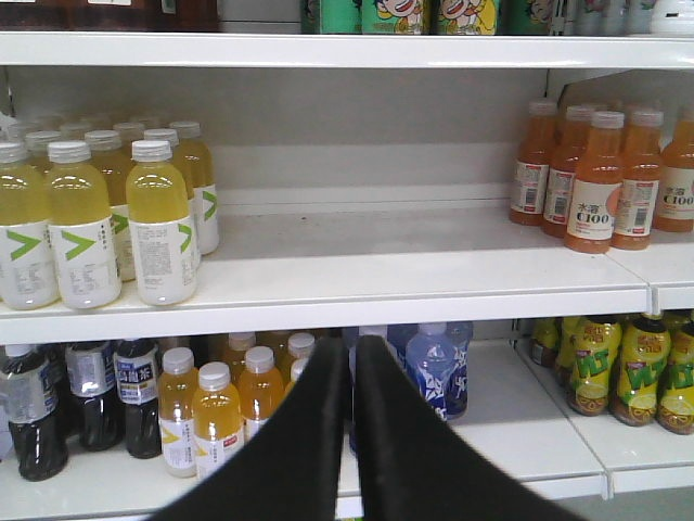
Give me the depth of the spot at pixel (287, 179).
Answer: approx. 0.934 m
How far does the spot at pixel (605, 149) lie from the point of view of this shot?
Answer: approx. 0.751 m
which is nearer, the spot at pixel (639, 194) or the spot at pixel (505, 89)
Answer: the spot at pixel (639, 194)
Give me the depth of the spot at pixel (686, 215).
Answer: approx. 0.861 m
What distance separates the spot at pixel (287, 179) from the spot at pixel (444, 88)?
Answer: approx. 0.309 m
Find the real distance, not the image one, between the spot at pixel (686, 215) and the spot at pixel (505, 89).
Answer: approx. 0.353 m
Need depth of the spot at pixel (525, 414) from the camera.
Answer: approx. 0.911 m
